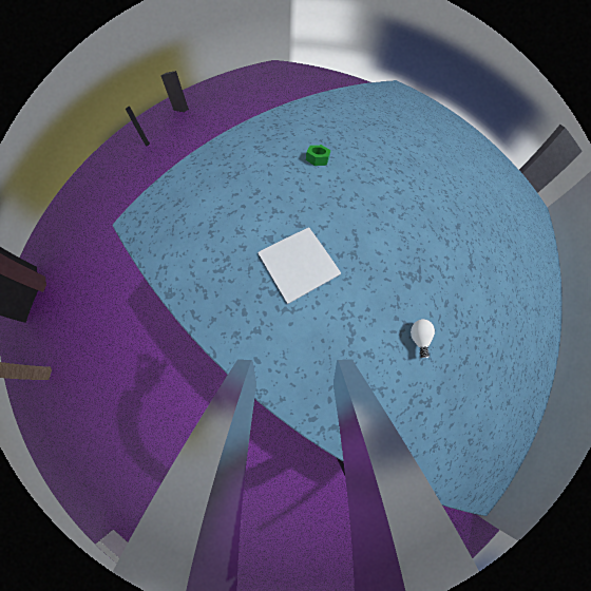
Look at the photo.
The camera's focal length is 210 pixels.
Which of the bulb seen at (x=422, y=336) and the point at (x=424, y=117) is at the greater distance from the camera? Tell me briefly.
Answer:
The point at (x=424, y=117) is more distant.
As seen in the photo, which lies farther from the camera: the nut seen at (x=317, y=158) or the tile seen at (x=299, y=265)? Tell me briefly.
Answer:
The nut.
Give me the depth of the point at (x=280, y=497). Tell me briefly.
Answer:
It's 80.9cm away.
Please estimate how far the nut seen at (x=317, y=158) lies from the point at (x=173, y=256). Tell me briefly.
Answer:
The distance is about 27.3cm.
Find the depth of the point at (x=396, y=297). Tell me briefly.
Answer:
The camera is 24.9cm from the point at (x=396, y=297).
